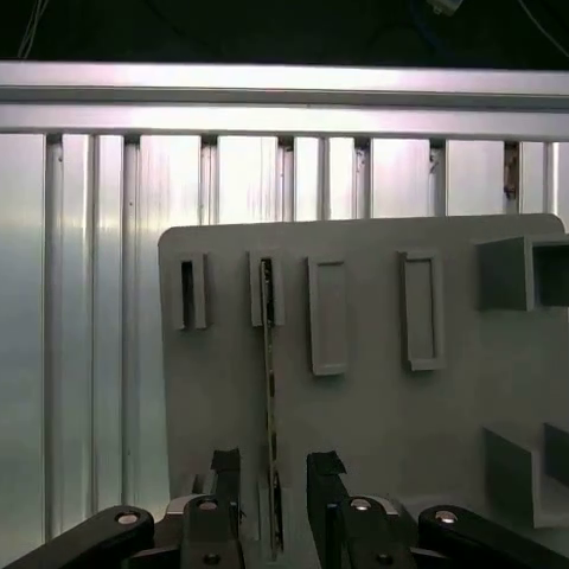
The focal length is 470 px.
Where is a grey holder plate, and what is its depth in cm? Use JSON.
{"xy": [406, 362], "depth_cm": 23.5}
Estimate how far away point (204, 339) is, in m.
0.235
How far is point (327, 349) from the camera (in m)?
0.227
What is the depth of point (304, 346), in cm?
23.5
